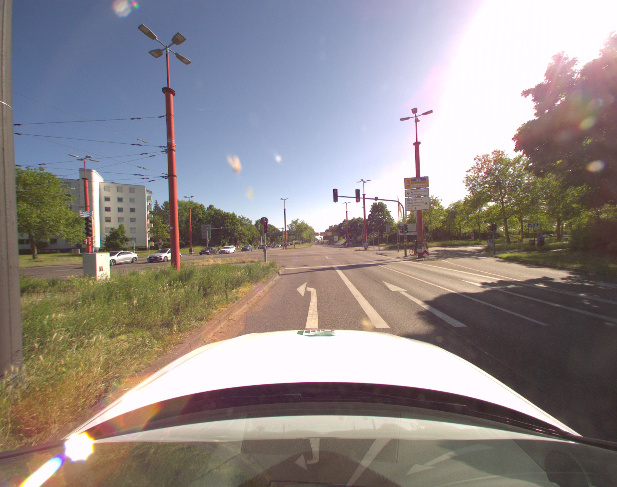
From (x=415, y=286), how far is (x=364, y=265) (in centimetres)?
688

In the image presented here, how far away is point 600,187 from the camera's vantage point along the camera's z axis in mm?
10796

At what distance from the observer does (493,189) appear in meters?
32.7

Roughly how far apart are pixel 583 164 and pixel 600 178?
3.33ft

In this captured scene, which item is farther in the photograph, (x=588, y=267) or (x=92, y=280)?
(x=588, y=267)

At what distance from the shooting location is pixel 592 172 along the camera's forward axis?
37.1 ft

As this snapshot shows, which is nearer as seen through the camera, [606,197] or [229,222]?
[606,197]

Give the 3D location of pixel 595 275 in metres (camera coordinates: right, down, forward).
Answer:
(11.38, 1.33, 9.31)

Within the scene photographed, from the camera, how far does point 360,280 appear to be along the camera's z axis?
9.13 meters

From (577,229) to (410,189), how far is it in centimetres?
1151

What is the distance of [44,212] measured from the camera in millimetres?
39880

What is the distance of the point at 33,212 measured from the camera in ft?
119

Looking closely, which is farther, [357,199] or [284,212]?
[284,212]

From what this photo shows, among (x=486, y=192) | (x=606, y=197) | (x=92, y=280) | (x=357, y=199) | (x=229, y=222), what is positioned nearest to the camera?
(x=92, y=280)

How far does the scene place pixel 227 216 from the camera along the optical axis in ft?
244

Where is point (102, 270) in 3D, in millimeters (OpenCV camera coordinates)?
(-16479, 2208, 18085)

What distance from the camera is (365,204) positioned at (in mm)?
42546

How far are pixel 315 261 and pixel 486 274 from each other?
12024 mm

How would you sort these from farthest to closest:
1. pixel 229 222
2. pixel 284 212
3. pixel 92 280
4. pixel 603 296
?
pixel 229 222
pixel 284 212
pixel 92 280
pixel 603 296

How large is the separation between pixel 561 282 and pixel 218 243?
78.6 m

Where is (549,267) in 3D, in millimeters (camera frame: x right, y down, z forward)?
(12380, 1302, 12053)

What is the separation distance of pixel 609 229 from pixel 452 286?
13.4 m

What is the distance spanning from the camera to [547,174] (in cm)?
1325
